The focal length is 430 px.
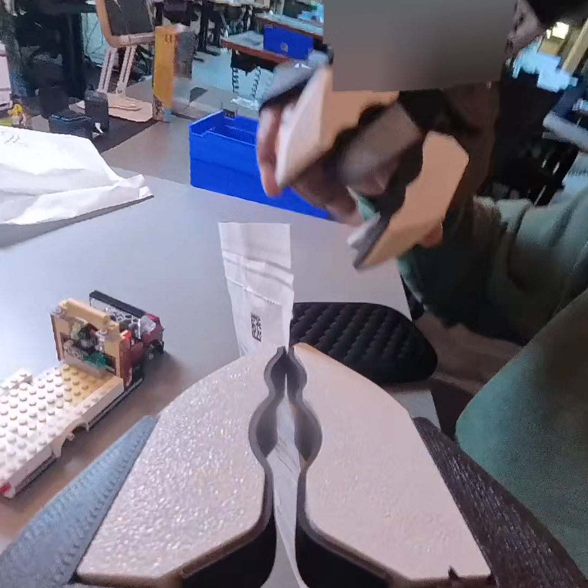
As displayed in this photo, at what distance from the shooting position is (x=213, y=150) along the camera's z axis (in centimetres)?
82.5

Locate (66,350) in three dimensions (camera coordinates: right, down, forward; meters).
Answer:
(-0.175, 0.046, 0.325)

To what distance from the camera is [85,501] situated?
0.07 m

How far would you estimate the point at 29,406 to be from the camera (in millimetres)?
289

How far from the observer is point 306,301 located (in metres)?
0.50

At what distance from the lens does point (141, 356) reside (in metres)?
0.36

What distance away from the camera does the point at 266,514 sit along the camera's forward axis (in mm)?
67

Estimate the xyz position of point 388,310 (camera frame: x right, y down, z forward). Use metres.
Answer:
(0.114, 0.025, 0.527)

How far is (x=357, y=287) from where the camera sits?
1.965 feet

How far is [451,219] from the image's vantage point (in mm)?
386

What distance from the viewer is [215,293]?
1.665 feet

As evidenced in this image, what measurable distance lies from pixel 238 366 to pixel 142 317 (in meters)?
0.26

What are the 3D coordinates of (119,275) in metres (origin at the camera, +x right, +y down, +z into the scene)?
(-0.196, -0.015, 0.493)
